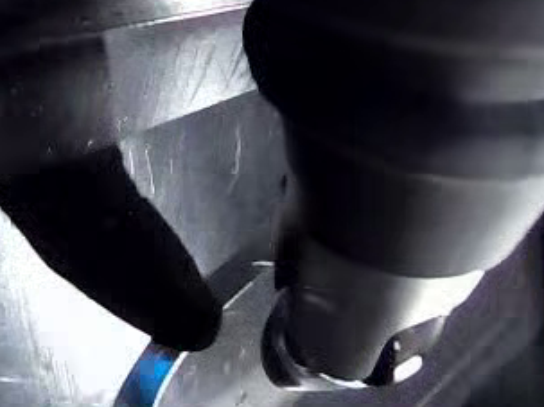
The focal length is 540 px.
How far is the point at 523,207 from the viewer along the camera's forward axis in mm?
93

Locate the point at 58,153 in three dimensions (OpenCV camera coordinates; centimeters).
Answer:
(-4.5, -1.0, 10.8)

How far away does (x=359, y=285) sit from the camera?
0.116 m

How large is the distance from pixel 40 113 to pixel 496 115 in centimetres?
8.1

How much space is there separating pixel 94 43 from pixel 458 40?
70 mm

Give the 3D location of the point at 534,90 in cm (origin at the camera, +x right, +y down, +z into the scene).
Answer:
(2.9, -1.3, 6.9)

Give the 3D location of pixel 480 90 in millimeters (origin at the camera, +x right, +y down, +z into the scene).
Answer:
(23, -13, 68)

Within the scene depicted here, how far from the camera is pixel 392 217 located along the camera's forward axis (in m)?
0.101

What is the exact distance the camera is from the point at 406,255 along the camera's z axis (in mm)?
107

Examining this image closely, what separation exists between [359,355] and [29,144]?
8.7cm

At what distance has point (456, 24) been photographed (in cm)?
6.2

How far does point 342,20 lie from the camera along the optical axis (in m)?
0.064

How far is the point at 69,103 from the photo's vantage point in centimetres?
10.6

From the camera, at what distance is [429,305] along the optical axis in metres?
0.112

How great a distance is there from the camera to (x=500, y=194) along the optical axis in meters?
0.087
